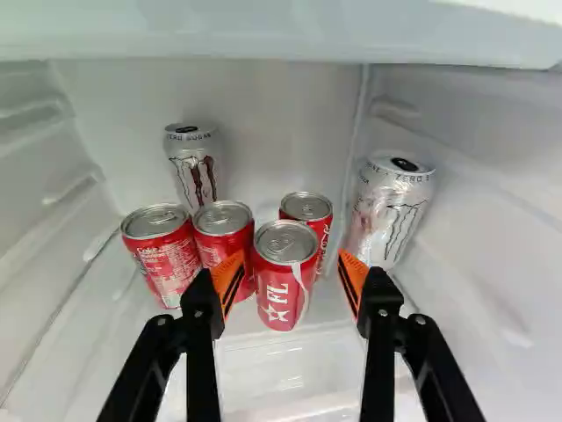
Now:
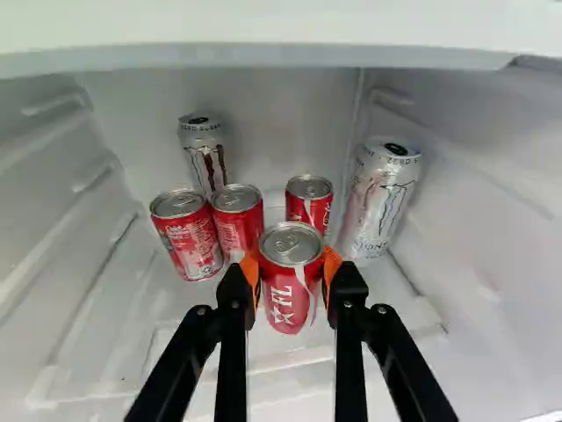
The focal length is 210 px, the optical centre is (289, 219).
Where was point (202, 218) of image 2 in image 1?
[182, 239]
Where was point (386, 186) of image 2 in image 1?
[394, 206]
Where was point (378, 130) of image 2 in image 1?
[381, 146]
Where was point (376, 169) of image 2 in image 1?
[382, 186]
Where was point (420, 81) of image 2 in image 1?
[428, 92]
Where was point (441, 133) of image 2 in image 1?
[454, 148]
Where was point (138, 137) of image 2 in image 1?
[123, 147]
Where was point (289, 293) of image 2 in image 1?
moved
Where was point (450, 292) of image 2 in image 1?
[468, 330]
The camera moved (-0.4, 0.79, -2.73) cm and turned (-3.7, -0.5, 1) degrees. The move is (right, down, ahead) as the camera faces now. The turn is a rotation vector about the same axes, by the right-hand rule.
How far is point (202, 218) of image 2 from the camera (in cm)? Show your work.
Match in image 1: (182, 239)
Lens distortion: small
With the camera's turn undone = (182, 239) rotated by (3.7, 0.5, -1) degrees = (185, 227)
Shift in x = 185 − 202 = -17 px
Pixels from centre = 185 − 289 = -104 px
Depth = (focal length × move right − pixels from centre × move ahead) ÷ shift = (210 × (-0.4) − (-104) × (-2.73)) ÷ (-17) = (-84 − 283.92) ÷ (-17) = -367.92 ÷ (-17) = 21.6 cm
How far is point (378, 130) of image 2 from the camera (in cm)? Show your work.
Match in image 1: (381, 146)
Lens distortion: small
With the camera's turn undone = (381, 146) rotated by (3.7, 0.5, -1) degrees = (384, 128)
Shift in x = 384 − 378 = 6 px, too small to triangulate
Estimated depth ≈ 29.4 cm
